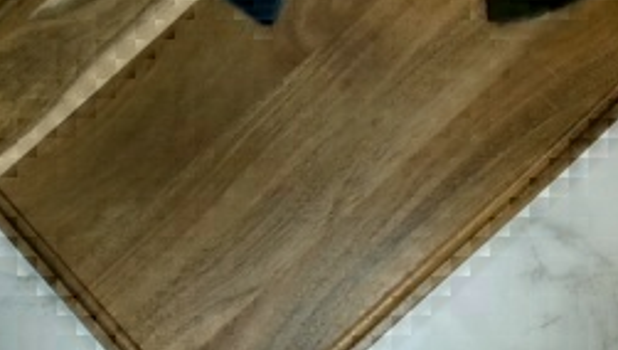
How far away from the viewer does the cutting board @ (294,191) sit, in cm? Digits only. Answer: 45.1
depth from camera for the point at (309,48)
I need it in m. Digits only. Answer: 0.464
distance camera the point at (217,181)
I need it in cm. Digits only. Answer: 45.0
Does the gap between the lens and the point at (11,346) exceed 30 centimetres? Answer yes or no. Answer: Yes.
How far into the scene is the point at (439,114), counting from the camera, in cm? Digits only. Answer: 46.2
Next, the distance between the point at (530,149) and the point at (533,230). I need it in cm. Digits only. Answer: 4.8
